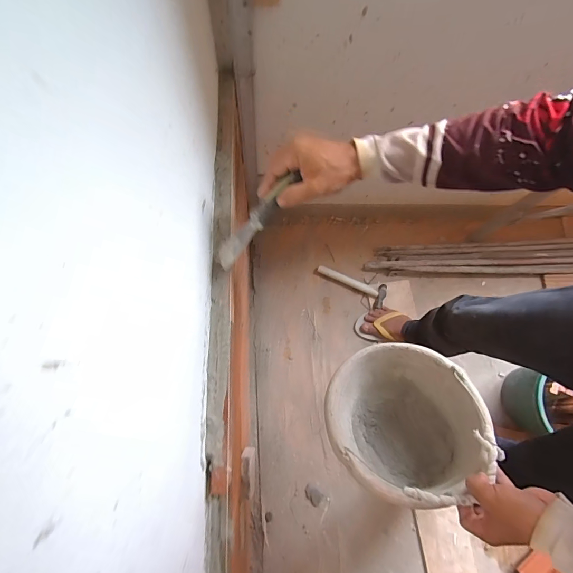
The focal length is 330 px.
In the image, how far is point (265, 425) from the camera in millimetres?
1052

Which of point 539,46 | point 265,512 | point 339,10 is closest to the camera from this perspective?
point 339,10

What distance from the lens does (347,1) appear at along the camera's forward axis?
518mm

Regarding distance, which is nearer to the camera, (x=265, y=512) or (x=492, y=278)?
(x=265, y=512)

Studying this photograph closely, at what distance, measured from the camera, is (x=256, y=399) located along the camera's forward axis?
1.075m

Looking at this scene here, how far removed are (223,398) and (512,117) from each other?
1.644 ft

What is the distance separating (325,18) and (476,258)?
94.2 cm

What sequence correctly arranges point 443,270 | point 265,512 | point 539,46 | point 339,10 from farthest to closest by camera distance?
point 443,270 → point 265,512 → point 539,46 → point 339,10

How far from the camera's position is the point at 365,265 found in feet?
3.910

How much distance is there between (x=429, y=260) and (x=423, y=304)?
6.38 inches

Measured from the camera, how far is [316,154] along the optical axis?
408 mm

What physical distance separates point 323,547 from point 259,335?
2.145 ft

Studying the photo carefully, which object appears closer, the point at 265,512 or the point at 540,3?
the point at 540,3

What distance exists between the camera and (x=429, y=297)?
1151 millimetres

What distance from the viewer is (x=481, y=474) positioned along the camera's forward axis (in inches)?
17.10

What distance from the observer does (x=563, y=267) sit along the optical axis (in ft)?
3.961

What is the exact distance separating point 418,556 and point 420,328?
26.69 inches

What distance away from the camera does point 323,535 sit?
3.290ft

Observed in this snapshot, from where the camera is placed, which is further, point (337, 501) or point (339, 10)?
point (337, 501)

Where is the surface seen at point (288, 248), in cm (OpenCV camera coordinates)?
(0.8, -13.5, 119.6)

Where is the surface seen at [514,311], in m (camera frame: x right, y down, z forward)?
(0.408, 0.045, 0.598)

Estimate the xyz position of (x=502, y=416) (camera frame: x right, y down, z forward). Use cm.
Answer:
(69.4, 41.6, 107.4)

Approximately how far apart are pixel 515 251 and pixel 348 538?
3.626ft
